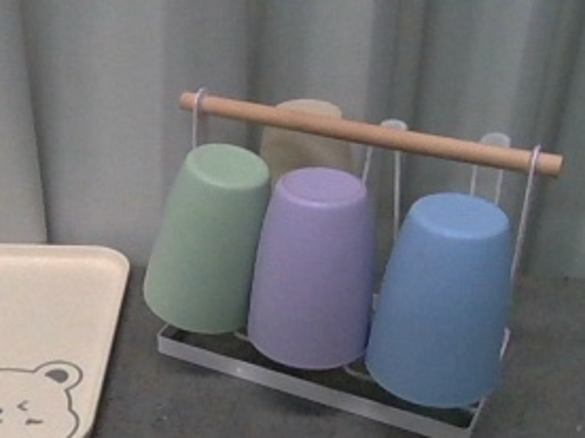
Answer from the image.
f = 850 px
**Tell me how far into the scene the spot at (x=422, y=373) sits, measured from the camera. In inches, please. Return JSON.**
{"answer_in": 19.1}

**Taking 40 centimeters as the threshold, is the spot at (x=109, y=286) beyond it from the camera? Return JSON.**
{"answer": true}

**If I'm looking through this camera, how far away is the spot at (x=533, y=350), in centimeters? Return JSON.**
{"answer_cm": 65.0}

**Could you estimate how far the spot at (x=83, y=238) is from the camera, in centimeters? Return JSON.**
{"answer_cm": 73.5}

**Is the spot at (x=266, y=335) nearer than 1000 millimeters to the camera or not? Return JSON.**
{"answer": true}

